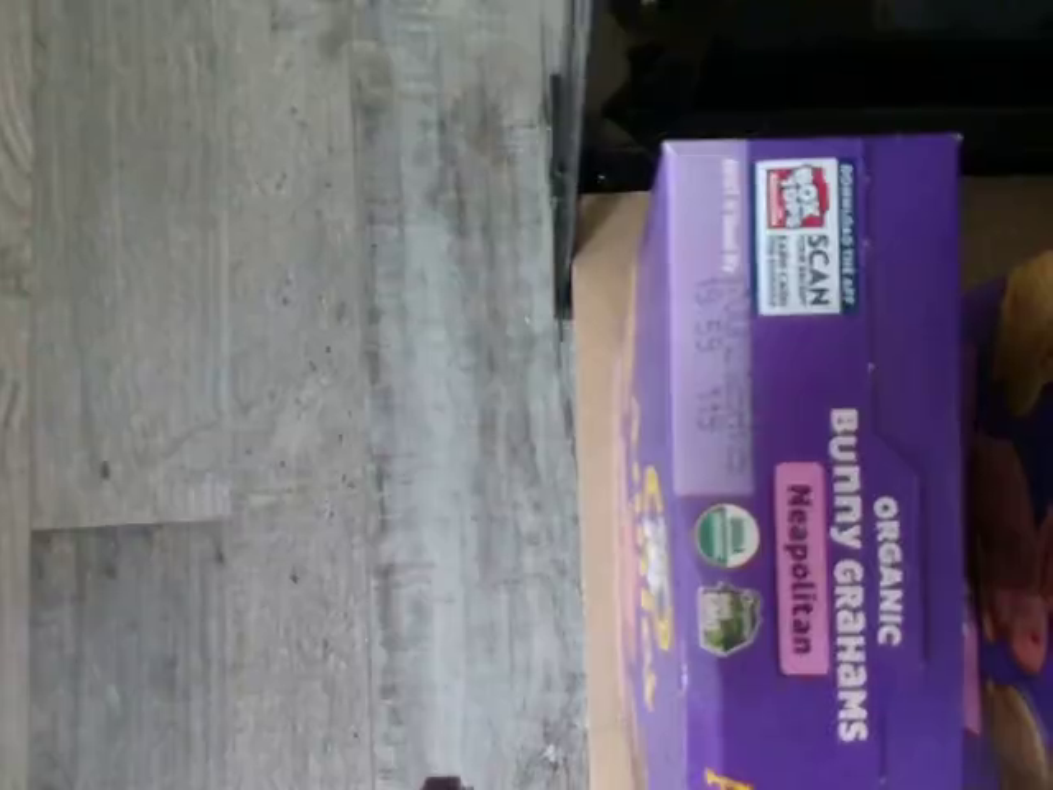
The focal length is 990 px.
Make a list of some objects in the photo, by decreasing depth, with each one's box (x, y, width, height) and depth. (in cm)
- brown cardboard box: [574, 178, 479, 612]; 35.5 cm
- purple snack package: [964, 253, 89, 537]; 24.4 cm
- purple snack box: [617, 135, 352, 655]; 15.3 cm

